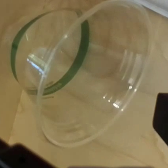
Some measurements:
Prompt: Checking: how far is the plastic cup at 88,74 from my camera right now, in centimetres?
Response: Roughly 24.6 cm from the viewpoint.

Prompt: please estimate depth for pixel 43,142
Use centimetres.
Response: That's 30.0 cm.

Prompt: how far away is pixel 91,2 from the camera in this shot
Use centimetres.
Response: It's roughly 21.9 cm from the lens.

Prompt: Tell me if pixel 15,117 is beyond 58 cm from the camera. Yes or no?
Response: No

